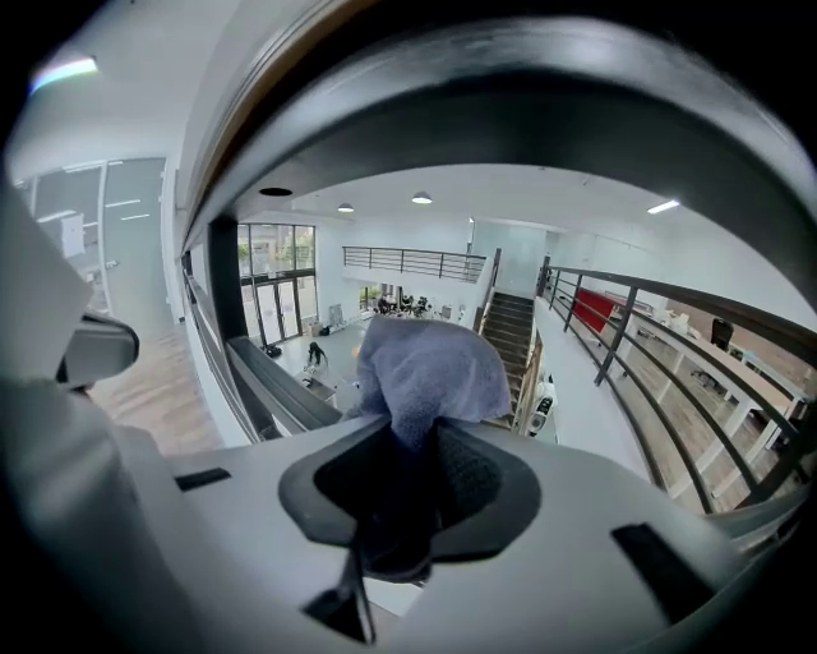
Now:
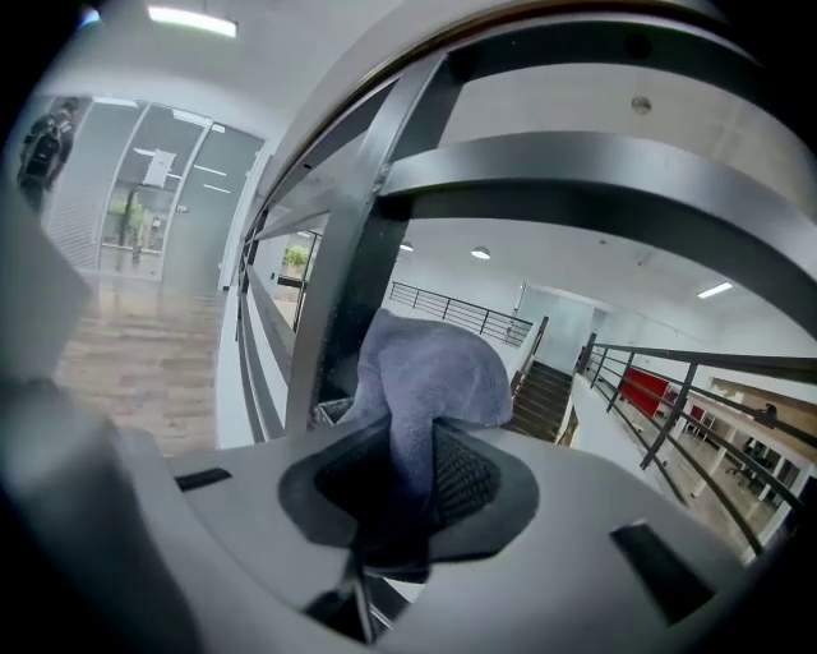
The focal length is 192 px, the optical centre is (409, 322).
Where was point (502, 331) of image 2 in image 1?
[459, 270]
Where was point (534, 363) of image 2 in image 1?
[495, 294]
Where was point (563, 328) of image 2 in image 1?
[519, 254]
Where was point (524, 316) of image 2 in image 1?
[477, 251]
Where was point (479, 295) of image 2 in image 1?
[430, 238]
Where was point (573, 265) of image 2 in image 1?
[517, 193]
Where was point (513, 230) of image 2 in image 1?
[451, 168]
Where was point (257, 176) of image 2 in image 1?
[170, 195]
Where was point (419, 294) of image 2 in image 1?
[372, 252]
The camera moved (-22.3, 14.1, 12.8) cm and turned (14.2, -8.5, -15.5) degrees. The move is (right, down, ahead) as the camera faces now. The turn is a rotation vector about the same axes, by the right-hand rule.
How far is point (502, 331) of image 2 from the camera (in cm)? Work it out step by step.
In image 1: (459, 270)
Lens distortion: small
With the camera's turn undone = (459, 270) rotated by (-14.2, 8.5, 15.5) degrees = (495, 336)
Parallax in x = 495 - 502 = -7 px, too small to triangulate
Estimated depth ≈ 608.6 cm
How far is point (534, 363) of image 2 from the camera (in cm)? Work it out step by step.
In image 1: (495, 294)
Lens distortion: too large to triangulate
Estimated depth ≈ 500.5 cm
